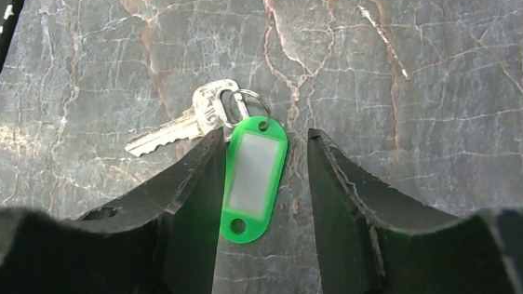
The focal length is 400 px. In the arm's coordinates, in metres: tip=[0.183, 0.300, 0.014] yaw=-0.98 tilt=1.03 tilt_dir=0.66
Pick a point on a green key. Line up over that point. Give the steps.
Green key: pixel (251, 179)
Going straight down, the gripper lands at: (266, 137)
Gap right in the picture ≈ -0.007 m
Gap up in the picture ≈ -0.016 m
Picture right, in the arm's axes = (cos(yaw), sin(yaw)) = (cos(-0.98), sin(-0.98)) = (0.557, -0.830)
Picture up, in the arm's axes = (-sin(yaw), cos(yaw)) = (0.830, 0.557)
Move = gap right * picture right + gap up * picture up = -0.007 * (0.557, -0.830) + (-0.016) * (0.830, 0.557) = (-0.017, -0.003) m
Goal = tip + move = (0.183, 0.300) + (-0.017, -0.003) = (0.166, 0.297) m
Distance to move = sqrt((-0.017)^2 + (-0.003)^2) = 0.017 m
Lined up before moving (within 0.02 m)? 0.017 < 0.02, so yes
